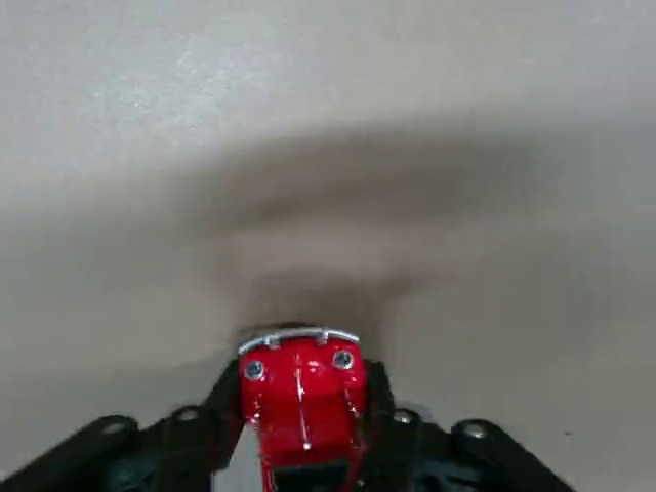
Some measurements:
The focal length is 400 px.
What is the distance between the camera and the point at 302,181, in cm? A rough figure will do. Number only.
13
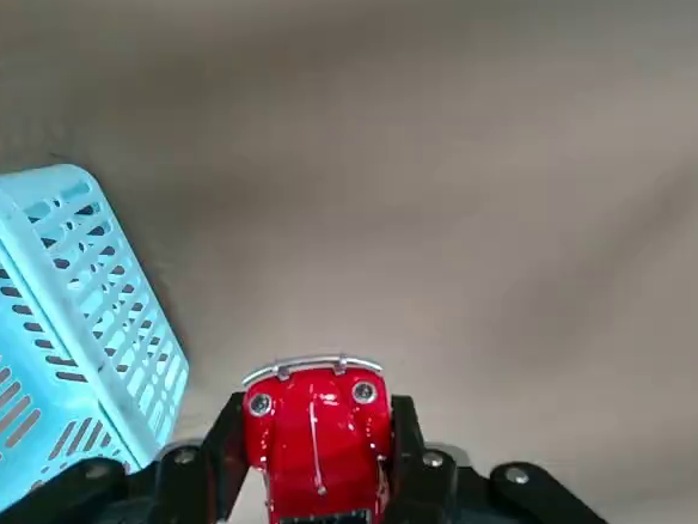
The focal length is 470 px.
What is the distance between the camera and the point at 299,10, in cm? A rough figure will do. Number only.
38
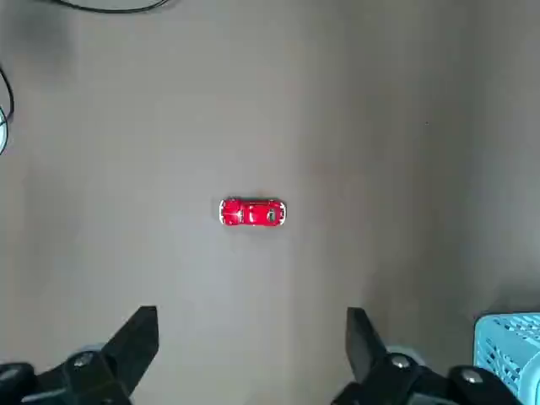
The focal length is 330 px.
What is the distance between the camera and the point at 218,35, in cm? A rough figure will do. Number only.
55
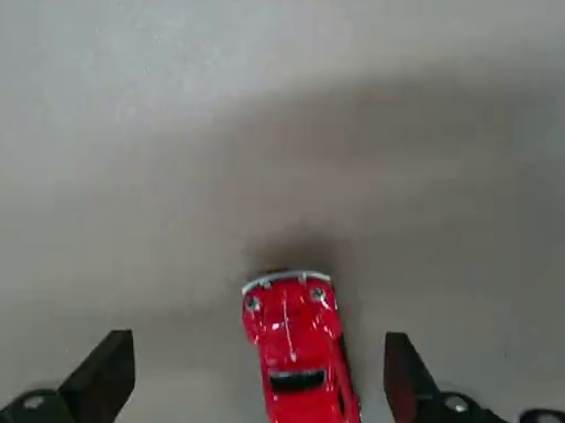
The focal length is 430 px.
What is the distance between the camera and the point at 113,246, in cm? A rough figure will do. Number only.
21
